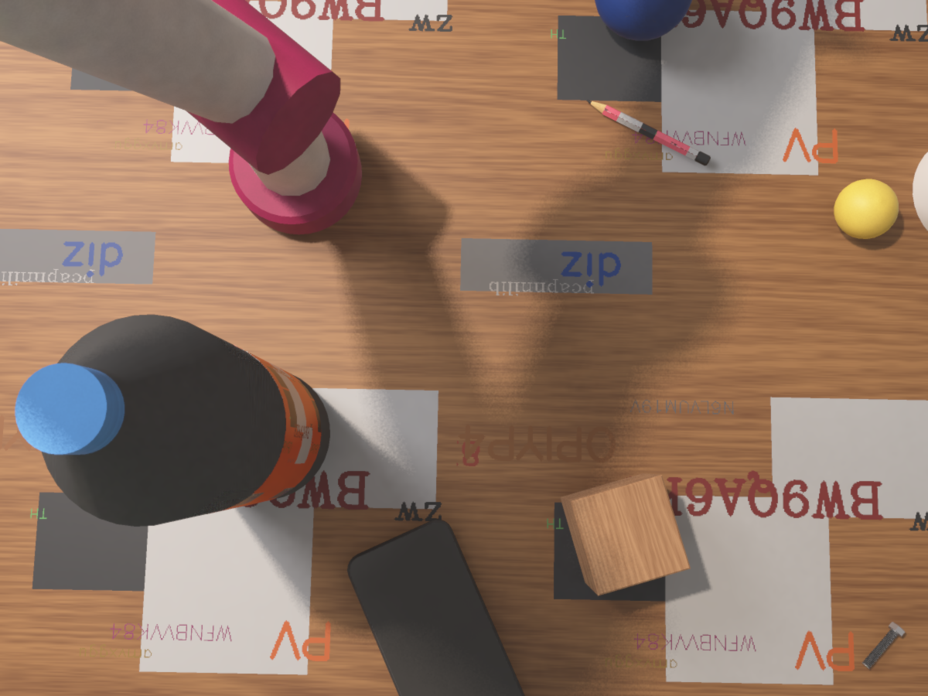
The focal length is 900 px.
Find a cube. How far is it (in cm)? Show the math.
Position in the image: (625, 533)
Edges: (610, 483), (640, 583)
Span in the image = √((640 − 610)² + (583 − 483)²) = 104 px
True span ≈ 6.1 cm
Depth = focal length × true span / span in the image = 900 × 6.1 / 104 = 52.8 cm
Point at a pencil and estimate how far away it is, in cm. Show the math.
Position in the image: (652, 133)
Edges: (587, 100), (708, 161)
Span in the image = √((708 − 587)² + (161 − 100)²) = 136 px
True span ≈ 9.4 cm
Depth = focal length × true span / span in the image = 900 × 9.4 / 136 = 62.2 cm
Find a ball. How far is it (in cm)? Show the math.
Position in the image: (866, 209)
Edges: (845, 187), (887, 229)
Span in the image = √((887 − 845)² + (229 − 187)²) = 59 px
True span ≈ 3.9 cm
Depth = focal length × true span / span in the image = 900 × 3.9 / 59 = 59.5 cm
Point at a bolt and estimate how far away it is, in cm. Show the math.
Position in the image: (883, 644)
Edges: (862, 663), (899, 626)
Span in the image = √((899 − 862)² + (663 − 626)²) = 52 px
True span ≈ 3.4 cm
Depth = focal length × true span / span in the image = 900 × 3.4 / 52 = 58.8 cm
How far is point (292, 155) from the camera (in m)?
0.489
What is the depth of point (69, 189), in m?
0.623
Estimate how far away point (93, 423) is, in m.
0.294
